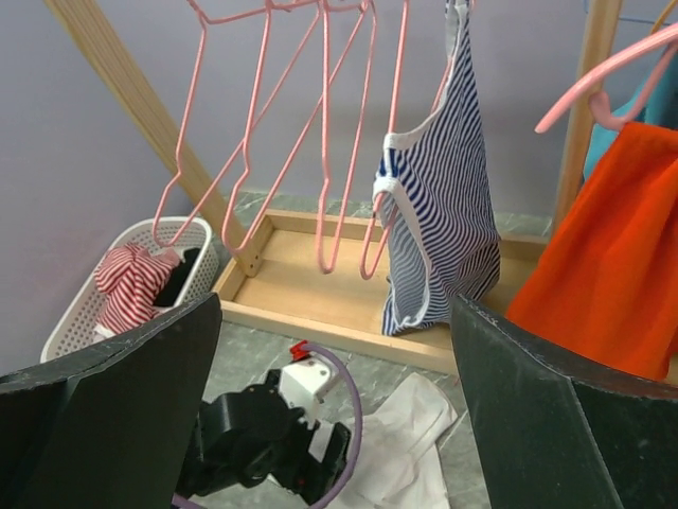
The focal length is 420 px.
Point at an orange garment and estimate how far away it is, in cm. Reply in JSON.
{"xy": [599, 297], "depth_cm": 34.6}
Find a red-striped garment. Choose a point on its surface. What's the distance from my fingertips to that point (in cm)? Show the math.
Where the fingertips would meet: at (332, 304), depth ≈ 14.9 cm
Red-striped garment: at (130, 276), depth ≈ 66.4 cm
Forward = object depth - fingertip depth = 66.4 - 14.9 = 51.5 cm
Right of the fingertips ≈ -34.1 cm
Down from the fingertips ≈ 2.0 cm
Straight-line distance = √(forward² + right² + down²) = √(51.5² + (-34.1)² + 2.0²) = 61.8 cm
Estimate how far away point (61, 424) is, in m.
0.07
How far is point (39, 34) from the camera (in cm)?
70.3
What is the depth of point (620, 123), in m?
0.26
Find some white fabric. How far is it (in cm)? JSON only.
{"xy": [398, 474], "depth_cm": 51.2}
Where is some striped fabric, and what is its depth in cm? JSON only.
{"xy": [443, 241], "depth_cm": 40.4}
